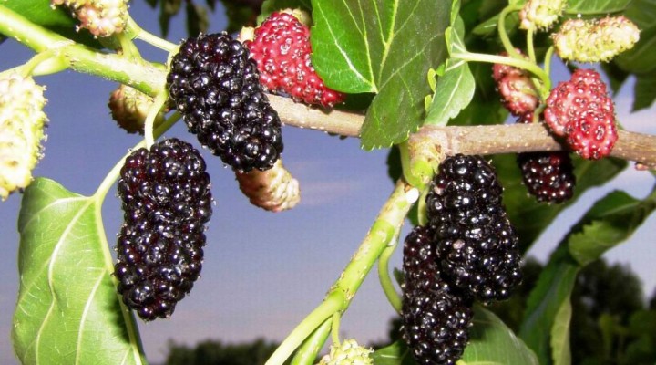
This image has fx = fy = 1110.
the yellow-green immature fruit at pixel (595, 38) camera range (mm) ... 191
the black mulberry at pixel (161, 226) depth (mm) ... 149
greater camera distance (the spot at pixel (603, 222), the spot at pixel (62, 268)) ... spot at pixel (603, 222)
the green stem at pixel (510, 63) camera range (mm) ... 187
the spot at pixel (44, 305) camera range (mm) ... 177
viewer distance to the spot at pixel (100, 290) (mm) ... 174
